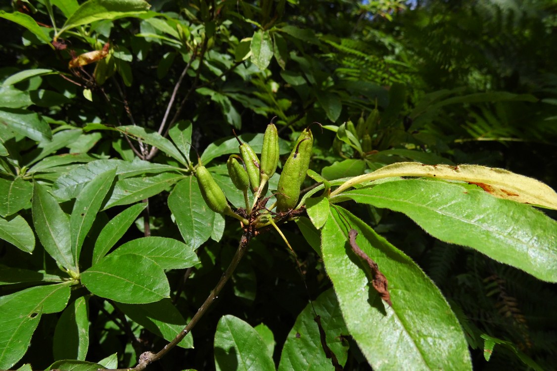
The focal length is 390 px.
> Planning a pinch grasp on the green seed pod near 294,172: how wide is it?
7 millimeters.
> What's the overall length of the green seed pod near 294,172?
25 millimeters.
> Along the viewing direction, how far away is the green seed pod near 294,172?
113 millimeters.
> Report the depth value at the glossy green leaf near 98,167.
191 millimeters.
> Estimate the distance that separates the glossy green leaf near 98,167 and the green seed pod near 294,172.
120 millimeters.
